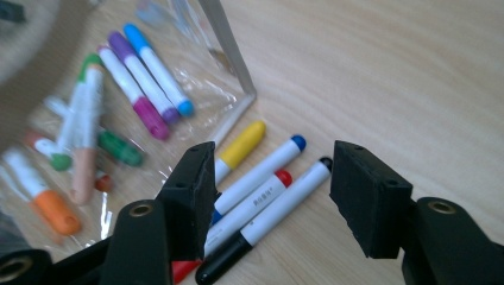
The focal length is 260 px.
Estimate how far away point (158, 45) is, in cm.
27.7
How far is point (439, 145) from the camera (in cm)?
20.6
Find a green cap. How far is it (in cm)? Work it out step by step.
Position in the image: (123, 151)
Opposite edges: (98, 135), (141, 163)
Size in the image = sqrt((141 - 98)^2 + (163 - 135)^2) = 51 px
Physical size ≈ 4.6 cm
Depth = focal length * physical size / size in the image = 260 * 4.6 / 51 = 23.5 cm
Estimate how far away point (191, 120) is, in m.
0.242
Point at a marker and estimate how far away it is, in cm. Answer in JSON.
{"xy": [170, 86], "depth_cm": 23.8}
